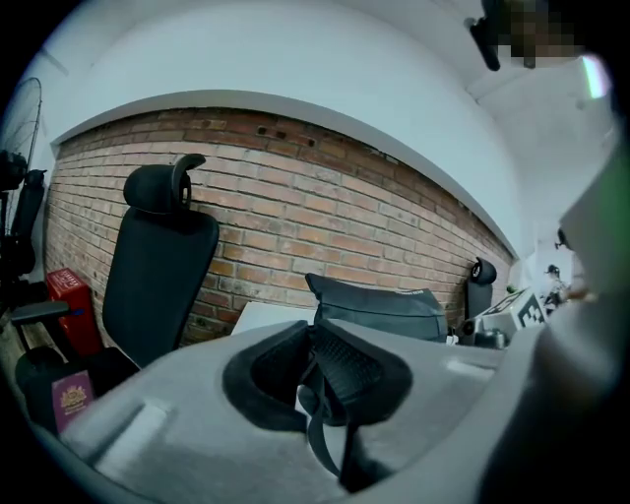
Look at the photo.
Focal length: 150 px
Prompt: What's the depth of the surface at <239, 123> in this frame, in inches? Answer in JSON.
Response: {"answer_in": 16.8}

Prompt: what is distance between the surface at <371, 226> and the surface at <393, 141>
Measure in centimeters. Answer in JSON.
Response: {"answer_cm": 33.5}

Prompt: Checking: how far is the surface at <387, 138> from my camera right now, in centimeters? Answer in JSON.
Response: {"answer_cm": 42.4}

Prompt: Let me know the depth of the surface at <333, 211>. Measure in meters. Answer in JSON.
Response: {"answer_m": 0.527}

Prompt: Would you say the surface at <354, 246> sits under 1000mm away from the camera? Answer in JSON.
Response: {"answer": true}

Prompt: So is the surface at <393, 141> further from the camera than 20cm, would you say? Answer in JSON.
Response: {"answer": true}

